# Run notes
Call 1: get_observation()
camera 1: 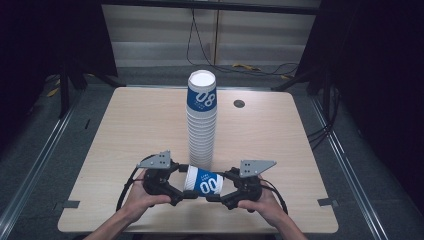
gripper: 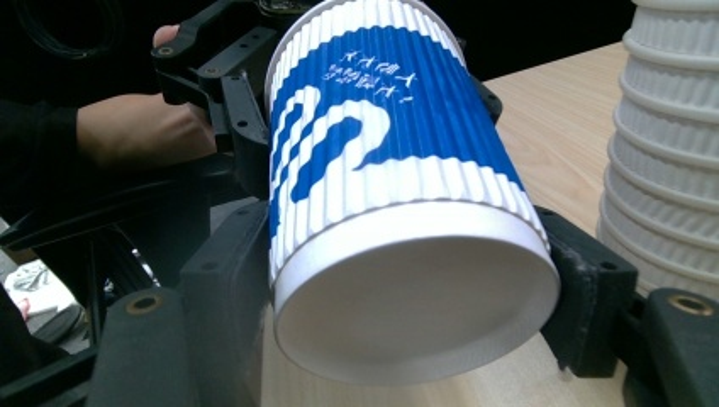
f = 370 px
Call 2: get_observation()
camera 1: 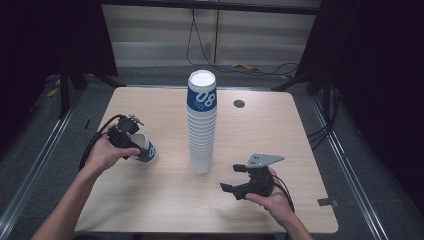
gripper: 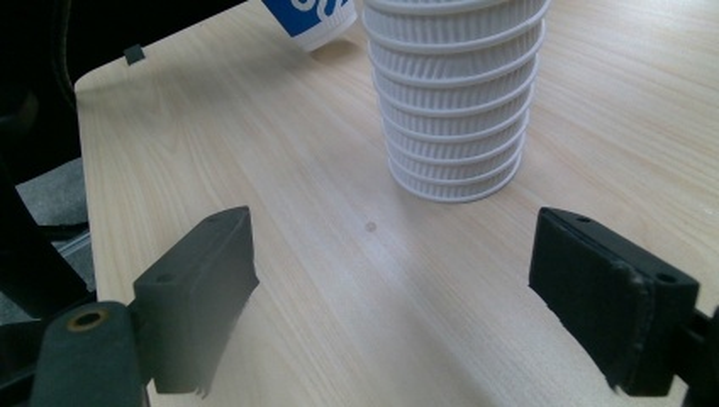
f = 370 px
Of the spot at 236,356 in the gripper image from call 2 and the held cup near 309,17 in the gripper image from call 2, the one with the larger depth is the held cup near 309,17 in the gripper image from call 2.
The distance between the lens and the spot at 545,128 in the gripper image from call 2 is 227 millimeters.
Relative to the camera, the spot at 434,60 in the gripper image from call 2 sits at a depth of 143 millimeters.
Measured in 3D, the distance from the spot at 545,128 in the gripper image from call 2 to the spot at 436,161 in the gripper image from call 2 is 93 millimeters.
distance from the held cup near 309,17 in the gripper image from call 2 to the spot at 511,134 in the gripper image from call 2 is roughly 199 millimeters
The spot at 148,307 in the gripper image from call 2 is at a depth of 65 millimeters.
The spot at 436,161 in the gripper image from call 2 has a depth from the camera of 182 millimeters.
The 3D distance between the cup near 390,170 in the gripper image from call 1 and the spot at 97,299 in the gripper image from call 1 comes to 1255 millimeters.
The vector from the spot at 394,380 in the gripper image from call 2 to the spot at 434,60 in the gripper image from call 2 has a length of 130 millimeters.
